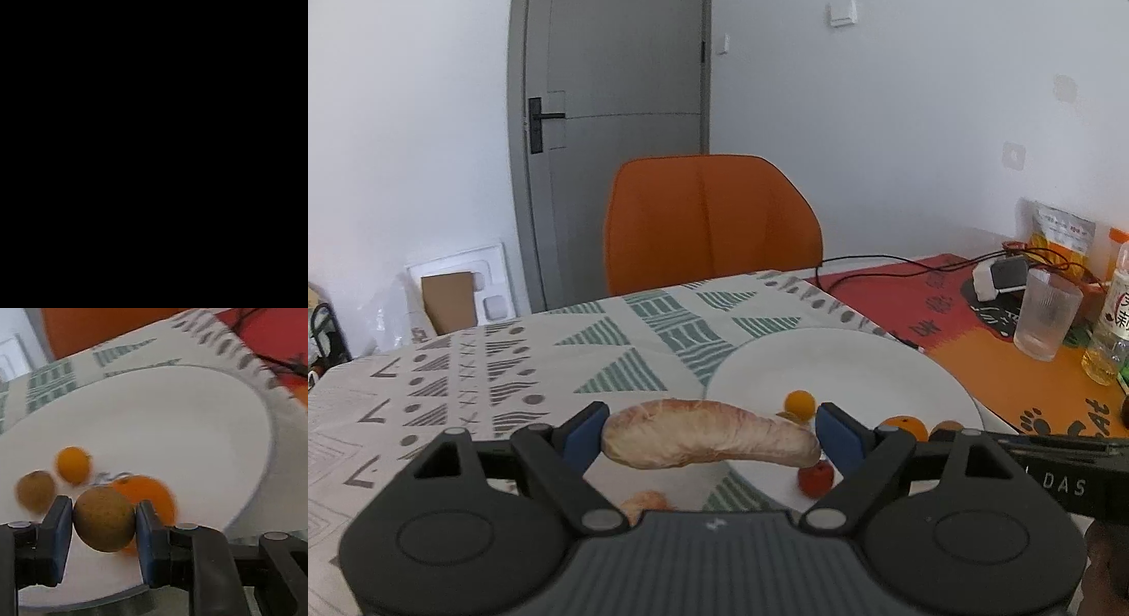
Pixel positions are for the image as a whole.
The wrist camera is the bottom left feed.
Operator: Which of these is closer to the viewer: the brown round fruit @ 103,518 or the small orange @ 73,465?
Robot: the brown round fruit
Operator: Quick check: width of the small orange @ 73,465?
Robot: 2.5 centimetres
